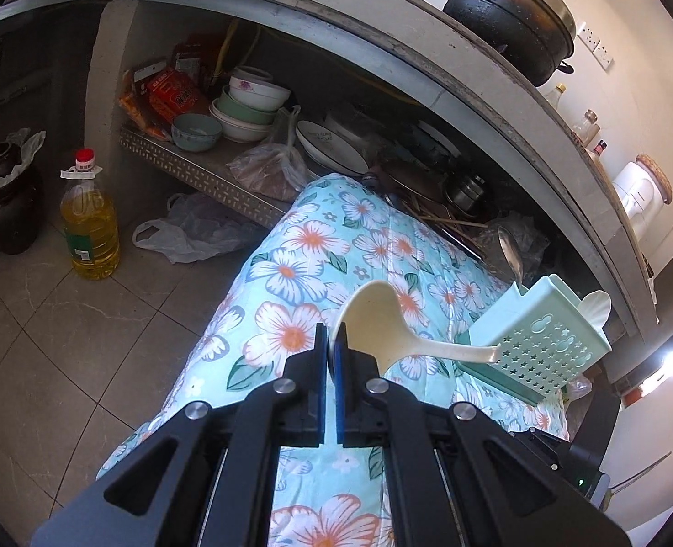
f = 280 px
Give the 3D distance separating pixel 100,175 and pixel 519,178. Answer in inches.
33.1
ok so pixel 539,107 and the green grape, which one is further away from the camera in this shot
Not in the image.
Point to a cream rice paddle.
378,326
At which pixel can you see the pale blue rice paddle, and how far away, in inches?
Can't see any pale blue rice paddle.
